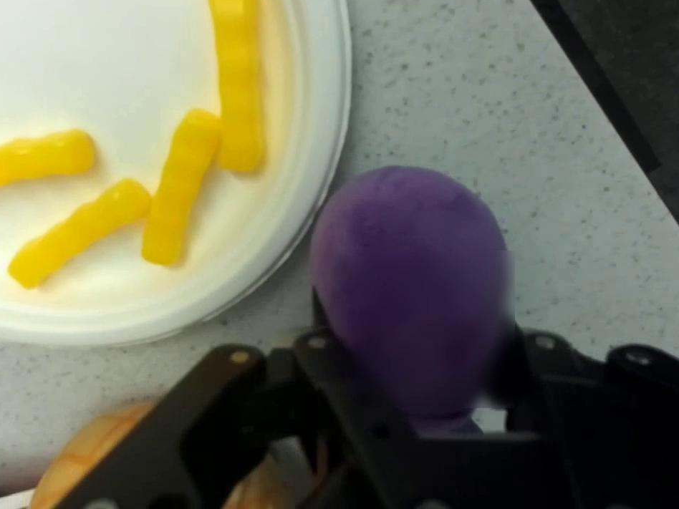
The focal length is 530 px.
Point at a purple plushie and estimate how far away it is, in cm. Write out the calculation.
Position in the image: (409, 251)
Opposite edges: (320, 305), (510, 295)
Size in the image = √((510 − 320)² + (305 − 295)²) = 190 px
Actual size ≈ 5.3 cm
Distance from the camera = focal length × actual size / size in the image = 530 × 5.3 / 190 = 14.8 cm
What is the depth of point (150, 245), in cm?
16.8
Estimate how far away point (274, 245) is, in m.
0.167
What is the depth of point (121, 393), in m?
0.216
